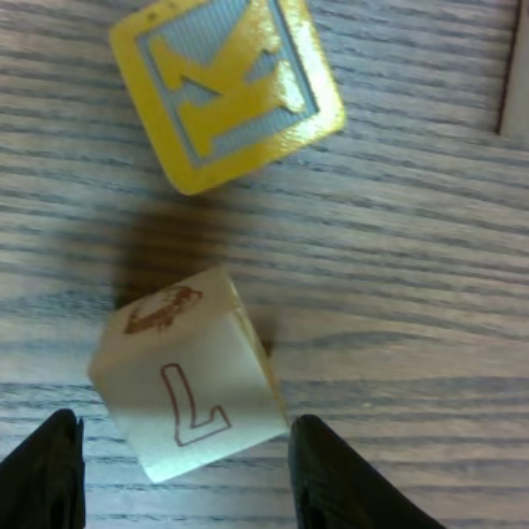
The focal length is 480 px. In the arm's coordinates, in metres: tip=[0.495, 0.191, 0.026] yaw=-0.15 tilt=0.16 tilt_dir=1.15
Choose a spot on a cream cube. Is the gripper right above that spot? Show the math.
Cream cube: pixel (181, 376)
Where the gripper would land: (197, 437)
Offset right in the picture ≈ -0.003 m
Offset up in the picture ≈ 0.015 m
Picture right, in the arm's axes = (cos(yaw), sin(yaw)) = (cos(-0.15), sin(-0.15)) = (0.989, -0.149)
Picture up, in the arm's axes = (-sin(yaw), cos(yaw)) = (0.149, 0.989)
Move = offset right × picture right + offset up × picture up = -0.003 × (0.989, -0.149) + 0.015 × (0.149, 0.989) = (-0.001, 0.015) m
New position = tip + move = (0.495, 0.191) + (-0.001, 0.015) = (0.494, 0.206) m
Distance to move = √((-0.001)² + 0.015²) = 0.015 m
Lined up (within 0.02 m)? 0.015 < 0.02, so yes
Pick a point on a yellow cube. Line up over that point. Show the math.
Yellow cube: pixel (224, 66)
Where the gripper would land: (197, 437)
Offset right in the picture ≈ 0.004 m
Offset up in the picture ≈ 0.069 m
Picture right, in the arm's axes = (cos(yaw), sin(yaw)) = (cos(-0.15), sin(-0.15)) = (0.989, -0.149)
Picture up, in the arm's axes = (-sin(yaw), cos(yaw)) = (0.149, 0.989)
Move = offset right × picture right + offset up × picture up = 0.004 × (0.989, -0.149) + 0.069 × (0.149, 0.989) = (0.014, 0.068) m
New position = tip + move = (0.495, 0.191) + (0.014, 0.068) = (0.509, 0.259) m
Distance to move = √(0.014² + 0.068²) = 0.069 m
Already lined up (within 0.02 m)? 0.069 ≥ 0.02, so no
